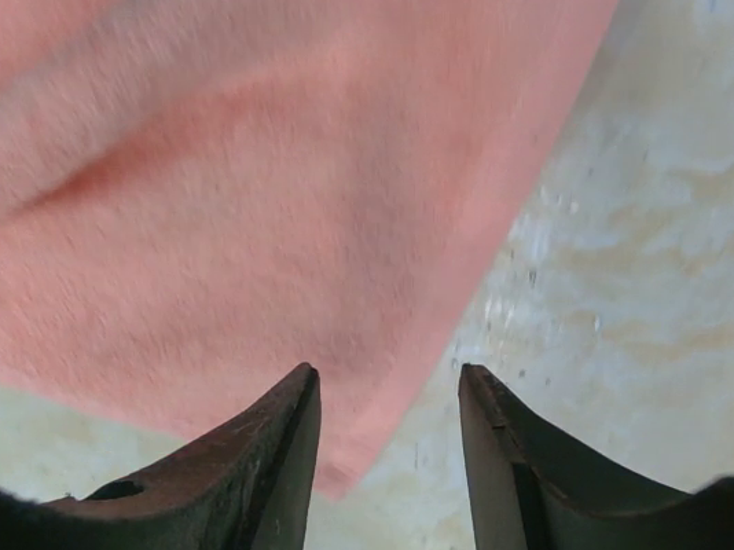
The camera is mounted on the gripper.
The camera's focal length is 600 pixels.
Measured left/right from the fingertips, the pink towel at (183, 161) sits 6.8 centimeters left.
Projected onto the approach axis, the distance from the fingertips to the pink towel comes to 7.3 centimeters.
